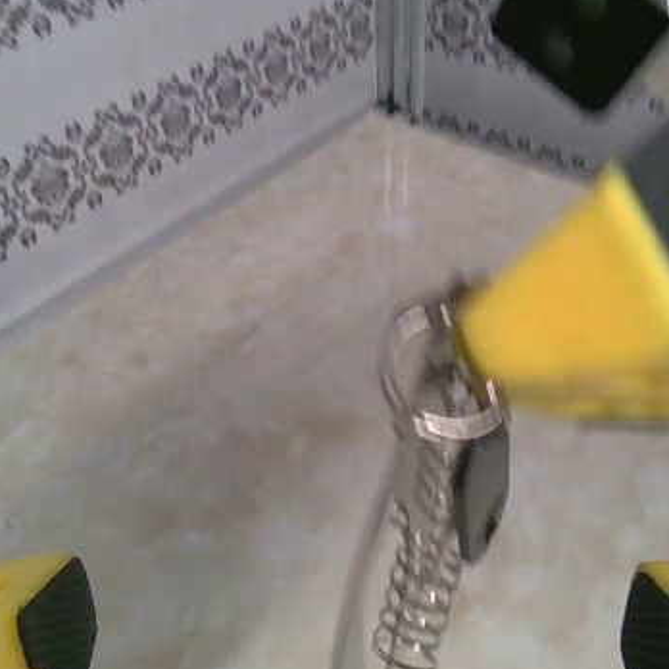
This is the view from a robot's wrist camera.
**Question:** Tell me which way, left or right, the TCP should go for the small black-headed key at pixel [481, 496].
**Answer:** Should be right.

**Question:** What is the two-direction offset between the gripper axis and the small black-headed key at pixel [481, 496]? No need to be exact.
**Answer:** Move 3 centimeters to the right and 3 centimeters down.

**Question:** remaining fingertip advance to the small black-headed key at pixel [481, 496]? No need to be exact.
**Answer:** Roughly 6 centimeters.

